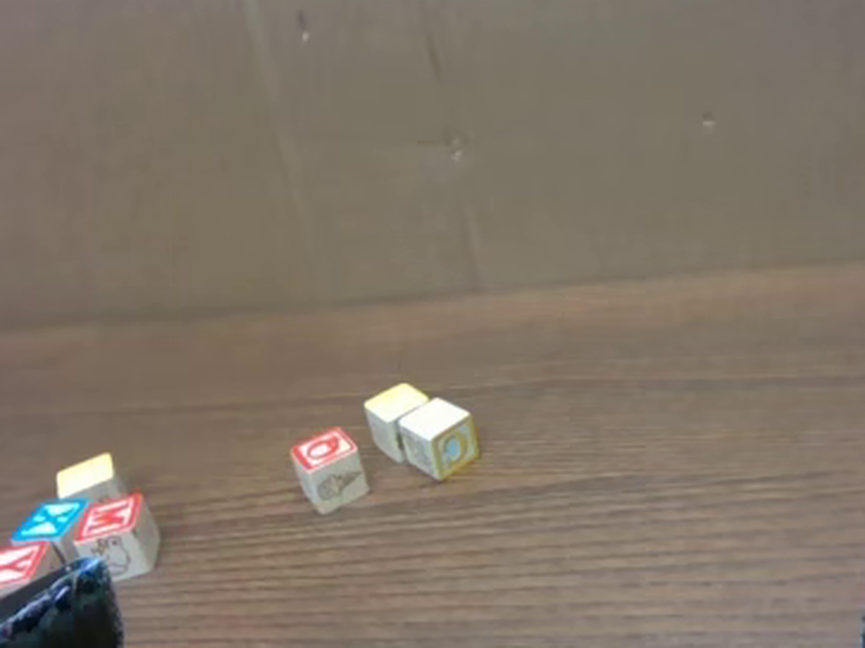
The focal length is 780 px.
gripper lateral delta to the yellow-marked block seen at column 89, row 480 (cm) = left: 22.8
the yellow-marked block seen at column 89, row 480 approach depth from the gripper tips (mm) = 286
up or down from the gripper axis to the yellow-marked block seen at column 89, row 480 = down
